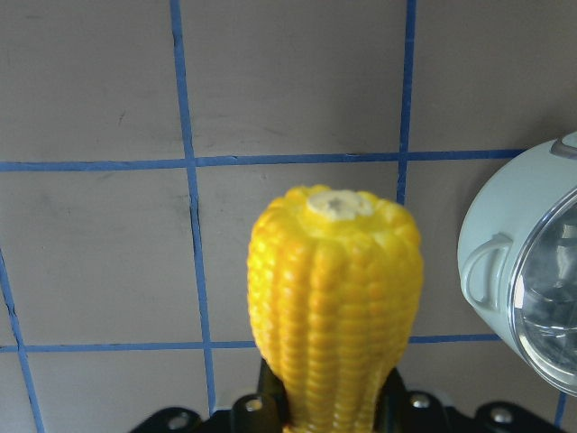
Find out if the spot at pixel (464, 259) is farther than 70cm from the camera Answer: no
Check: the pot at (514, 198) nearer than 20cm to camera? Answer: no
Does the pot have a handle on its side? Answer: Yes, the pot has a handle on its side.
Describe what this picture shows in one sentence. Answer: A black gripper holds a yellow ear of corn above a grey surface marked with a grid of blue lines, with a white pot with a glass lid at the right edge.
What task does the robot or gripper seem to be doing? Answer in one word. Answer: Holding
